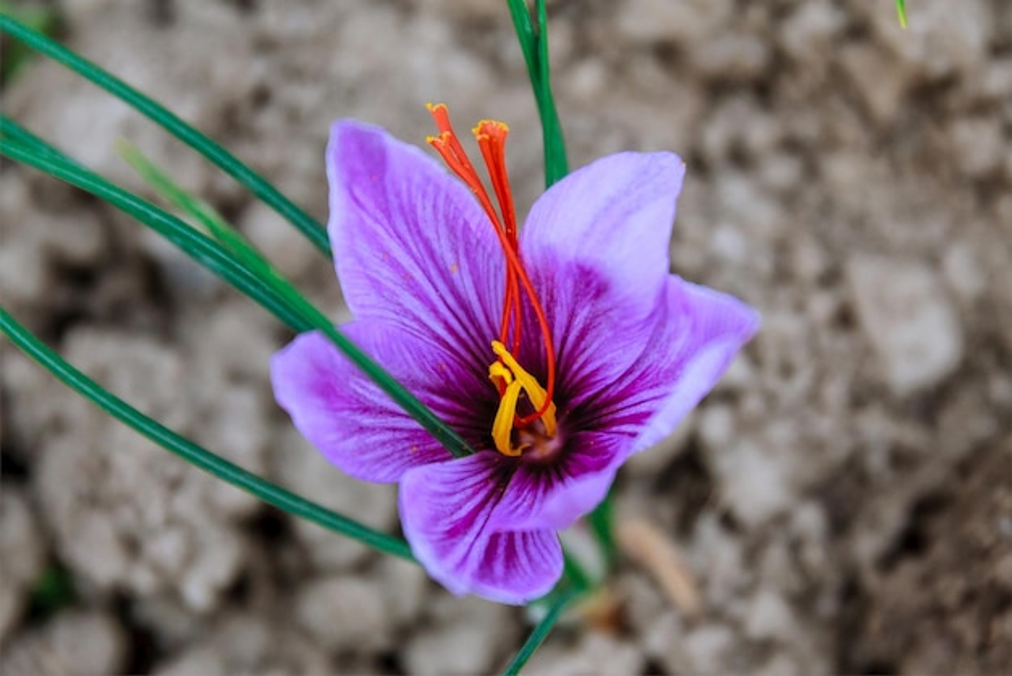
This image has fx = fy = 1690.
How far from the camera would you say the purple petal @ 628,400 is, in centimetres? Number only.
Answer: 21.1
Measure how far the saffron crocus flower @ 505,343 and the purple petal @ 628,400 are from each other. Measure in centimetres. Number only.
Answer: 1.9
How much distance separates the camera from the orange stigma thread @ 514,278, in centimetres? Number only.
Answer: 20.9
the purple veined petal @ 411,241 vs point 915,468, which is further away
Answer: point 915,468
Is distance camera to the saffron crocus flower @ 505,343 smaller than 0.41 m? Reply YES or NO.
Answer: YES
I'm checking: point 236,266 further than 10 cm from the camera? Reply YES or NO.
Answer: YES
